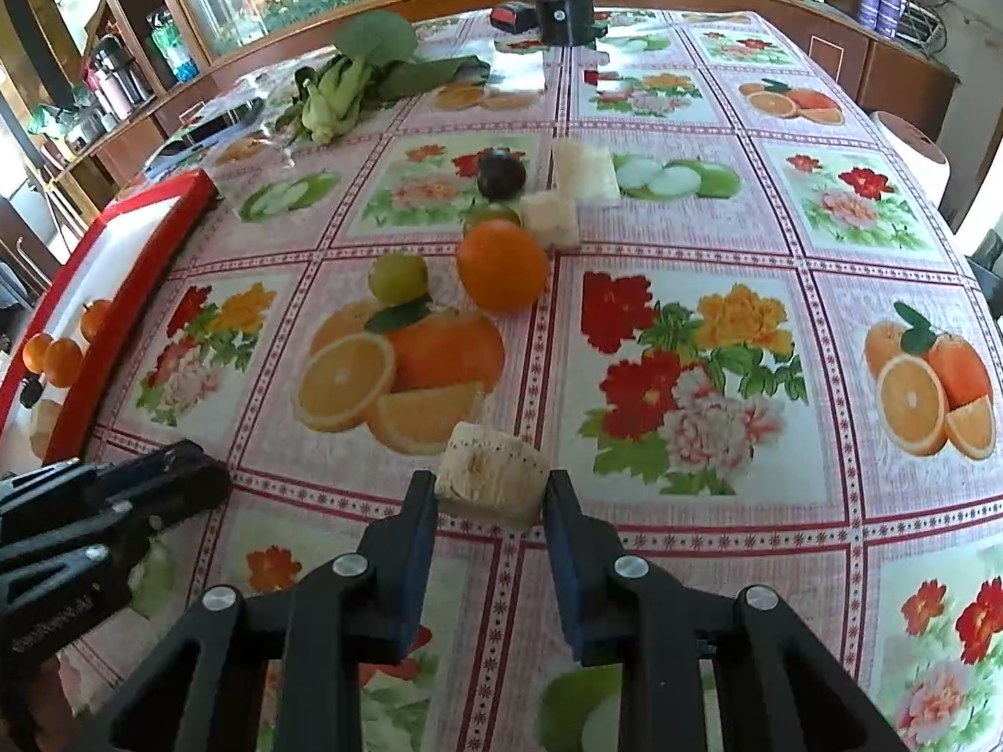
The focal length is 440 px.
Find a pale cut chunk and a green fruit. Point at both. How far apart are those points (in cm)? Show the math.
Pale cut chunk: pixel (489, 471), depth: about 10.3 cm
Green fruit: pixel (399, 277), depth: about 17.8 cm
Offset across the image: about 7.4 cm
Depth offset = 17.8 - 10.3 = 7.5 cm
Straight-line distance = sqrt(offset across the image^2 + depth offset^2) = sqrt(7.4^2 + 7.5^2) = 10.5 cm
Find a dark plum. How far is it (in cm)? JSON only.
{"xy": [501, 175], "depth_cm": 20.1}
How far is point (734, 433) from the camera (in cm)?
13.4
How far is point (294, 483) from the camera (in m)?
0.154
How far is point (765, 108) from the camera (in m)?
0.229
